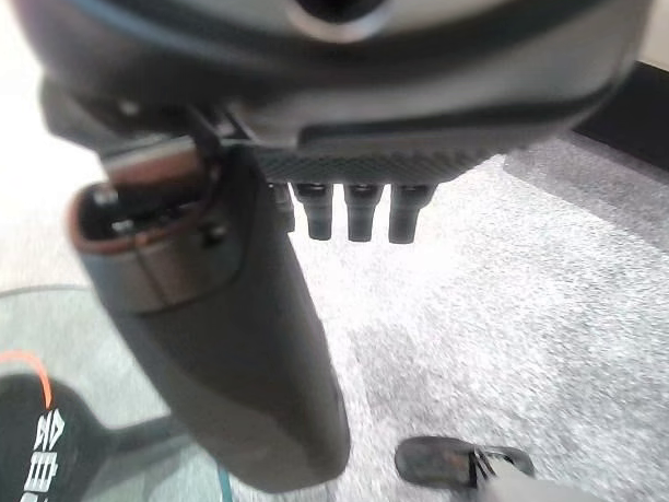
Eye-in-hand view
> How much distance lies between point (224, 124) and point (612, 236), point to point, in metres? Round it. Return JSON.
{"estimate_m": 0.70}
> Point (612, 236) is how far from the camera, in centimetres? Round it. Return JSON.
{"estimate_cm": 56}
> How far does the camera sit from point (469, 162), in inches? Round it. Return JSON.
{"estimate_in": 3}
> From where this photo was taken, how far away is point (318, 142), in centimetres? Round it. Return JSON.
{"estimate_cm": 6}
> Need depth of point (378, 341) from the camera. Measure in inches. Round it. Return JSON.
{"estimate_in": 22}
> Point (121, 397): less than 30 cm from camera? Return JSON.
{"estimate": false}
